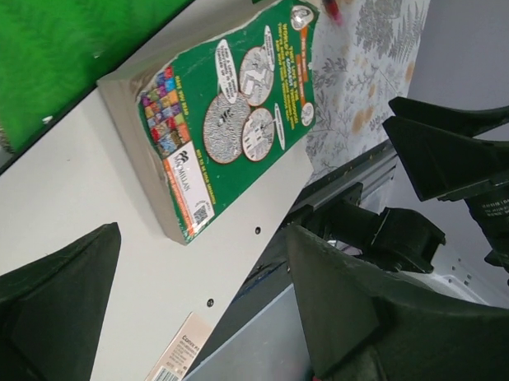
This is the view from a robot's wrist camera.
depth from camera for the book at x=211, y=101 about 24.8 centimetres
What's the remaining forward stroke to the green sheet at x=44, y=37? about 10.5 centimetres
